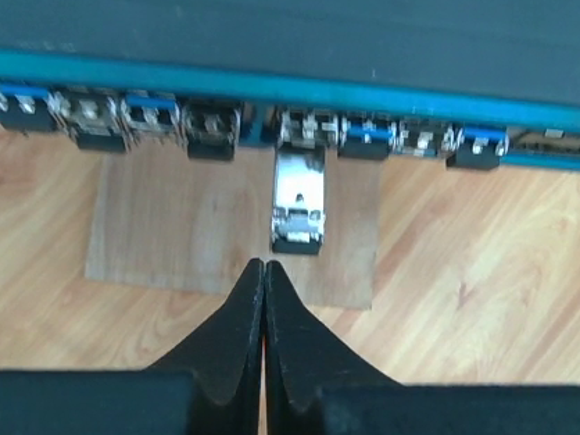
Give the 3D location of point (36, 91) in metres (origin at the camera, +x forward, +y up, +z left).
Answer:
(0.119, 0.028, 0.057)

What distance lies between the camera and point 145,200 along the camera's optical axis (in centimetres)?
41.6

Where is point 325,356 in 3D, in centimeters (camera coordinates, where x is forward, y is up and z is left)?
(8.7, -2.2, -0.6)

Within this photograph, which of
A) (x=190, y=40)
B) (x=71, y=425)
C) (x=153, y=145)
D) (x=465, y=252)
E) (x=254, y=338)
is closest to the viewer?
(x=71, y=425)

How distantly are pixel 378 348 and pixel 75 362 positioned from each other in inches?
9.18

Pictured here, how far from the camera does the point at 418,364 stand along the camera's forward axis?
436 mm

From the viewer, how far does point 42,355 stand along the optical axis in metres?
0.401

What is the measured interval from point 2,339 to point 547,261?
1.444 ft

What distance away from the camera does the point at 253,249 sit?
42.1 centimetres

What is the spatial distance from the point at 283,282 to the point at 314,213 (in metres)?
0.023

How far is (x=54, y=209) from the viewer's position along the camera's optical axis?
417 mm

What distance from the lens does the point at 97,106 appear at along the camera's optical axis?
4.81 inches

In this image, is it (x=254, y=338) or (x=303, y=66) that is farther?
(x=303, y=66)

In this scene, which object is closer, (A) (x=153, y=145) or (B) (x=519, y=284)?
(A) (x=153, y=145)

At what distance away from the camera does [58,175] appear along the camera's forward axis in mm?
421

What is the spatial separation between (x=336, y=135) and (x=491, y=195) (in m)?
0.371

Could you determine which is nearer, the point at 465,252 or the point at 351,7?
the point at 351,7

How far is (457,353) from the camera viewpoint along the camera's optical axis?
44.1 cm

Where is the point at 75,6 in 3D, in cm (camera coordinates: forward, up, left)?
(11.5, 4.6, 4.7)

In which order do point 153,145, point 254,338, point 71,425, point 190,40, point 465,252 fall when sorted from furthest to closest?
point 465,252 → point 153,145 → point 190,40 → point 254,338 → point 71,425

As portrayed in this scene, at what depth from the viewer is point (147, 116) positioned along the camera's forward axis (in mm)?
125

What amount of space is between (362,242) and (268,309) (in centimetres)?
32.9

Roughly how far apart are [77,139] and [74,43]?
0.029 meters
